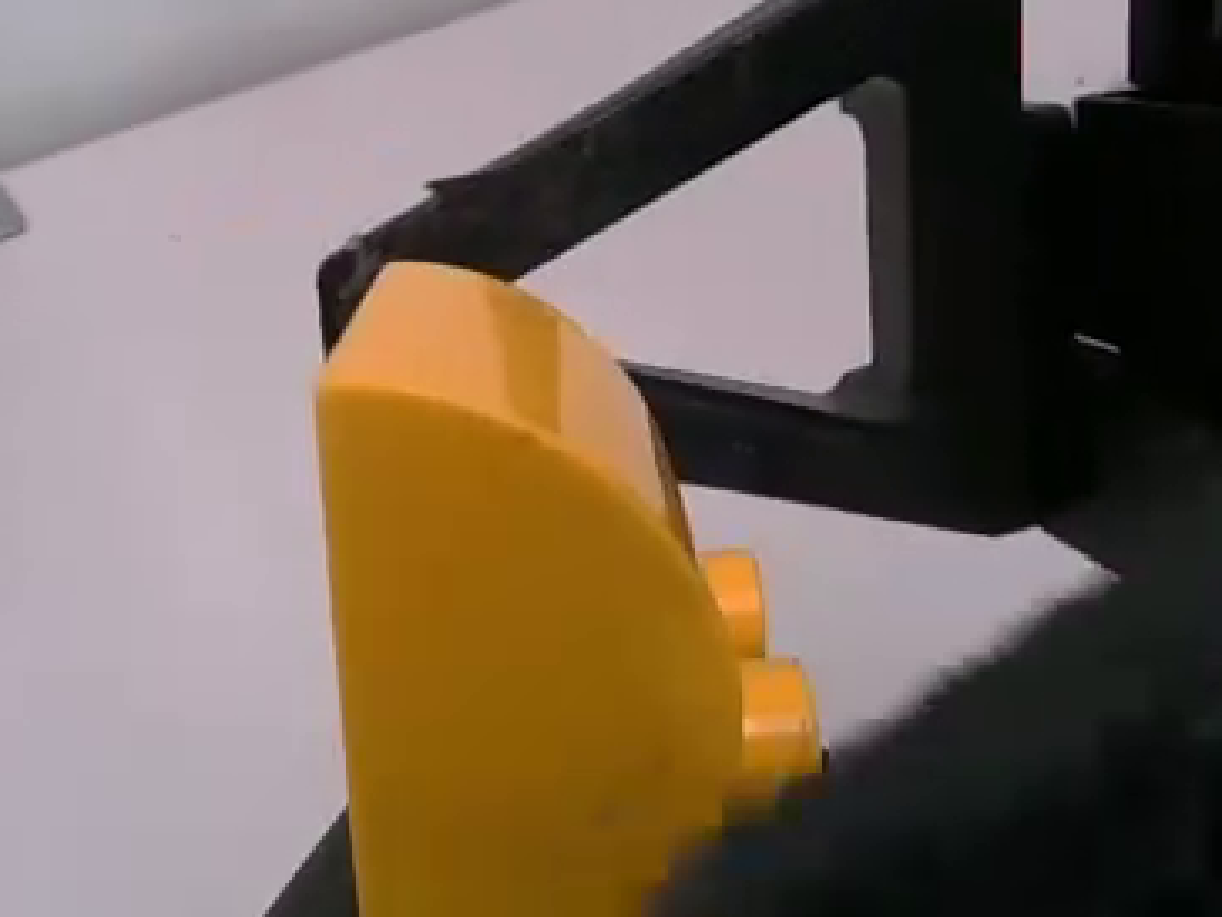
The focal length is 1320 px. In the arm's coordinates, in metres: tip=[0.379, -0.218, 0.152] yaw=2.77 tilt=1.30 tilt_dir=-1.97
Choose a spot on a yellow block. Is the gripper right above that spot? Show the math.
Yellow block: at (511, 713)
Going straight down, the gripper lands at: (596, 831)
Offset right in the picture ≈ -0.007 m
Offset up in the picture ≈ -0.012 m, ignoring height (the point only appears above the landing spot because of the viewpoint)
Picture right, in the arm's axes = (cos(yaw), sin(yaw)) = (cos(2.77), sin(2.77)) = (-0.932, 0.363)
Picture up, in the arm's axes = (-sin(yaw), cos(yaw)) = (-0.363, -0.932)
Move = offset right * picture right + offset up * picture up = -0.007 * (-0.932, 0.363) + (-0.012) * (-0.363, -0.932) = (0.011, 0.009) m
New position = tip + move = (0.379, -0.218) + (0.011, 0.009) = (0.390, -0.209) m
Distance to move = sqrt(0.011^2 + 0.009^2) = 0.014 m
Lined up (within 0.02 m)? 0.014 < 0.02, so yes
